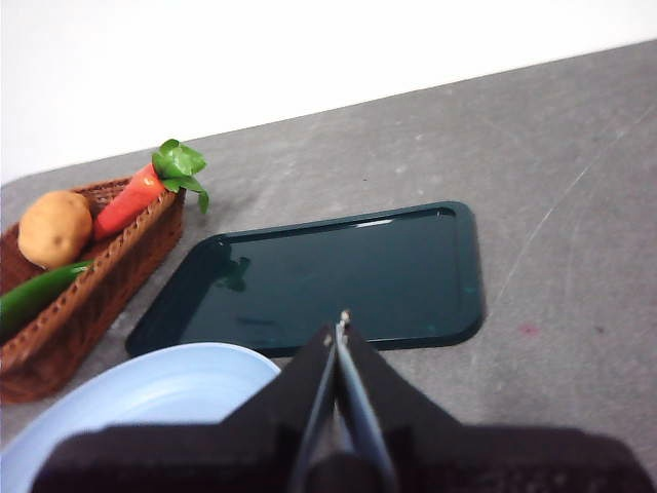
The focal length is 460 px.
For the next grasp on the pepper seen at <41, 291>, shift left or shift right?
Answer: left
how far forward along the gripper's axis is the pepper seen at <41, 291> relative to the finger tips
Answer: approximately 26.0 centimeters
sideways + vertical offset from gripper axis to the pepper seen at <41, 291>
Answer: left: 26.5 centimeters, down: 11.8 centimeters
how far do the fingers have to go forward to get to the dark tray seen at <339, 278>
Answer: approximately 21.1 centimeters
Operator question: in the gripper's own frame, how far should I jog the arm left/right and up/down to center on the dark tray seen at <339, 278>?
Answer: right: 0.3 centimeters, down: 8.3 centimeters
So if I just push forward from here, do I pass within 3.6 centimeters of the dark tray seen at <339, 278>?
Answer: no
